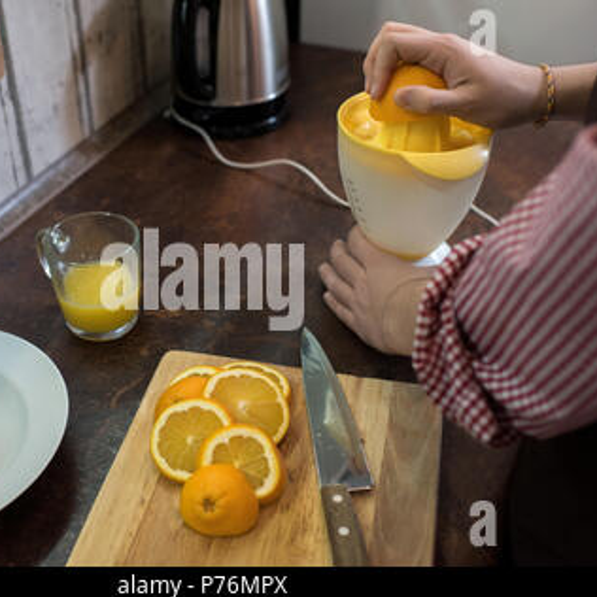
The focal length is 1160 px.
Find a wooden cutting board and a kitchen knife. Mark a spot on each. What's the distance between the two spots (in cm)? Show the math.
Wooden cutting board: at (299, 511), depth ≈ 89.5 cm
Kitchen knife: at (335, 454), depth ≈ 92.6 cm
Difference in the image plane ≈ 5.0 cm
Depth difference = 92.6 − 89.5 = 3.1 cm
Straight-line distance = √(difference in the image plane² + depth difference²) = √(5.0² + 3.1²) = 5.9 cm
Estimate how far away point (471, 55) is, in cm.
102.1
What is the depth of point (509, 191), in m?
1.268
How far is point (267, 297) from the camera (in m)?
1.132
